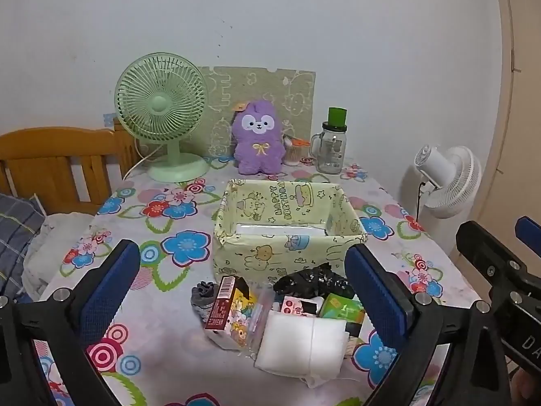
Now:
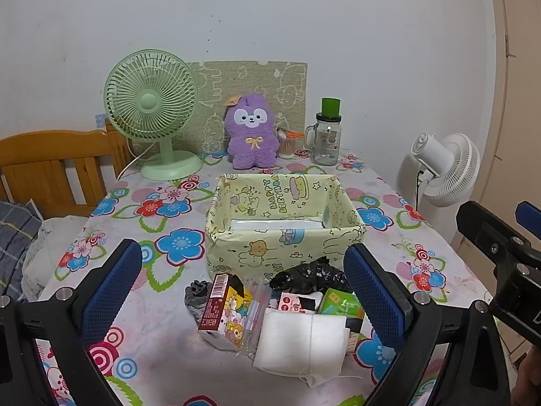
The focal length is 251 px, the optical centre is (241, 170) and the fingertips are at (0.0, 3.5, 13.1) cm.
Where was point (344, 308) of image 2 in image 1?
[344, 312]
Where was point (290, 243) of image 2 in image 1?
[295, 249]
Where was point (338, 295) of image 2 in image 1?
[338, 300]
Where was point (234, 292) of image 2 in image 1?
[240, 294]
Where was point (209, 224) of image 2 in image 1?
[217, 228]
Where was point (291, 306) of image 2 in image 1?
[293, 310]
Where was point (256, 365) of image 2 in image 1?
[258, 365]
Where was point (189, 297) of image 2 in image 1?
[195, 297]
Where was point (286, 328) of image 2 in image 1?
[288, 330]
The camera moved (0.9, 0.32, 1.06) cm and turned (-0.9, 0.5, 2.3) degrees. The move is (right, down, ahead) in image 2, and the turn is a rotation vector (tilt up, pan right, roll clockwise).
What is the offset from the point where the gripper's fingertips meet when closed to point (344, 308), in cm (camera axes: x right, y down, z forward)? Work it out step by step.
In image 1: (344, 312)
Lens distortion: too large to triangulate
Depth ≈ 23.2 cm
Right of the camera ≈ 11.4 cm
Down from the camera ≈ 15.3 cm
Offset = (right, down, depth) - fingertips = (11.4, 15.3, 23.2) - (0.0, 3.5, 13.1) = (11.4, 11.8, 10.1) cm
Between the fingers? no
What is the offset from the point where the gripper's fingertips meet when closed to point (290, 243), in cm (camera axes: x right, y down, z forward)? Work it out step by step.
In image 1: (295, 249)
Lens distortion: small
Corrected for the turn = (295, 249) rotated by (0.9, -0.5, -2.3) degrees = (295, 242)
Parallax in x = 295 - 290 = 5 px, too small to triangulate
Depth ≈ 27.9 cm
Right of the camera ≈ 5.7 cm
Down from the camera ≈ 8.5 cm
Offset = (right, down, depth) - fingertips = (5.7, 8.5, 27.9) - (0.0, 3.5, 13.1) = (5.7, 5.0, 14.8) cm
Between the fingers? no
